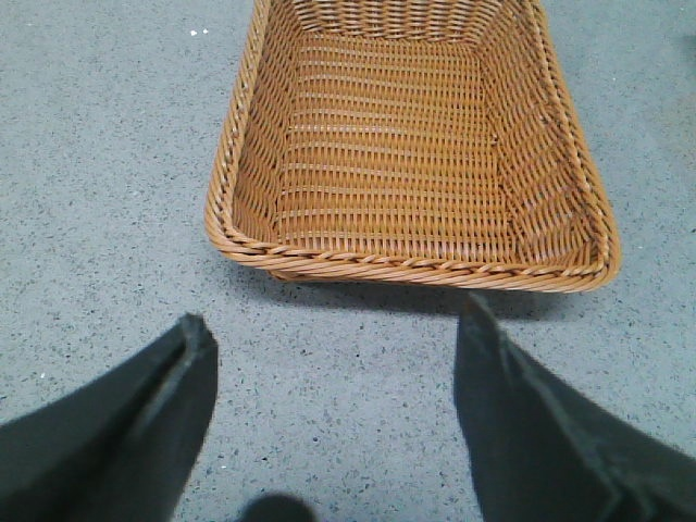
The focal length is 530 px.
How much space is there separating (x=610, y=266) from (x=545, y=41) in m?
0.220

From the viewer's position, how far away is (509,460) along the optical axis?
0.092 meters

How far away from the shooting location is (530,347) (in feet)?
1.118

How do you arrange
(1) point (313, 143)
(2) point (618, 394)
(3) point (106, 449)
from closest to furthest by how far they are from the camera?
1. (3) point (106, 449)
2. (2) point (618, 394)
3. (1) point (313, 143)

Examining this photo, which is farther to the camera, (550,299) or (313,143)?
(313,143)

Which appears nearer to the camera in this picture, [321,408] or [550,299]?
[321,408]

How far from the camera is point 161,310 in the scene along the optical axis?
33.4 cm

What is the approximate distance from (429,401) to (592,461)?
0.834ft

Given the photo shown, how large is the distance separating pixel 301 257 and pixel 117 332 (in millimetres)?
128

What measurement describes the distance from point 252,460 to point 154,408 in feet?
0.734

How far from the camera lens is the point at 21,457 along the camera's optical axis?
0.063 metres

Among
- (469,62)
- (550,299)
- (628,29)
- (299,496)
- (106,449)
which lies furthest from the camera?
(628,29)

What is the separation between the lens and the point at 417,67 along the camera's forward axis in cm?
49.2

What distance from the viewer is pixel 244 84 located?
37.2cm

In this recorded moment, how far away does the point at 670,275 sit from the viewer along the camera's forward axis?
387 millimetres

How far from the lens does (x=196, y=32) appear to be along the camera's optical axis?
1.692ft

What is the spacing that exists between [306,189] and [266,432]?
170 millimetres

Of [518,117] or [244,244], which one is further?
[518,117]

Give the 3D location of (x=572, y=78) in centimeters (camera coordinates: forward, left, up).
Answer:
(52.5, -21.8, 15.4)

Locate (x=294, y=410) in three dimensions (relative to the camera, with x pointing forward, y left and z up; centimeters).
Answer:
(30.4, 3.1, -9.9)

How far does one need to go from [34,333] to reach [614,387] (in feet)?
1.152

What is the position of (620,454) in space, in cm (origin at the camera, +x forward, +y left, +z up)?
(6.8, -3.5, -2.8)

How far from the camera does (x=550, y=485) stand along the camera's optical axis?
0.079m
